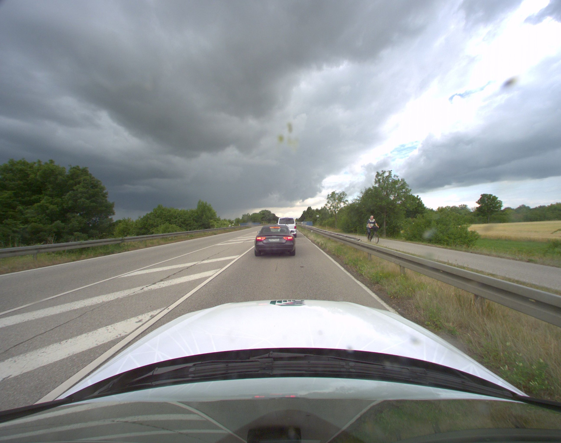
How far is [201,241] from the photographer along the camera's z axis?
1799 cm

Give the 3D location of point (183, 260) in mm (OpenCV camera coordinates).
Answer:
(-4194, 1637, 8745)

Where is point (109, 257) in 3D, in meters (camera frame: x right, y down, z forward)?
(-8.12, 1.72, 9.74)

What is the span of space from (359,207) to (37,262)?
2410cm

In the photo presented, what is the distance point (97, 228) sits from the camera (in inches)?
845

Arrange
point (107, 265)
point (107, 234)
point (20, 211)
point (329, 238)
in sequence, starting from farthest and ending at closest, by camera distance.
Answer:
1. point (107, 234)
2. point (20, 211)
3. point (329, 238)
4. point (107, 265)

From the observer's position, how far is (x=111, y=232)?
72.8ft

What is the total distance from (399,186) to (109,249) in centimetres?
2029

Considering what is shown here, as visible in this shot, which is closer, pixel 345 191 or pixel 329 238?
pixel 329 238

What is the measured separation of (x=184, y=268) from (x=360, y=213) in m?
20.0

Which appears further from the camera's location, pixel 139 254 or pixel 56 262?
pixel 139 254

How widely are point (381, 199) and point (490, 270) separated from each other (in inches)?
550

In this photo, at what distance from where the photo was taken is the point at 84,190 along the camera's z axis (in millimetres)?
19532

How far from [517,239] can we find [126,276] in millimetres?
30976

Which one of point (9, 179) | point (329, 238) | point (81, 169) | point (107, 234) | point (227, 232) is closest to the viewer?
point (329, 238)

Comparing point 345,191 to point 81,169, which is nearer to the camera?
point 81,169

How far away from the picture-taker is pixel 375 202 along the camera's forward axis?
60.0 feet

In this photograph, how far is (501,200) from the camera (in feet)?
196

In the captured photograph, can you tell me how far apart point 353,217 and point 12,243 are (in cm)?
2990

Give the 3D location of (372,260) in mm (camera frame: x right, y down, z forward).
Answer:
(2859, 1287, 6840)

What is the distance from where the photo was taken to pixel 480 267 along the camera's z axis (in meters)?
6.56

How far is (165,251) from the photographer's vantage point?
37.7 feet

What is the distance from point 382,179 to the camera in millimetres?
18329
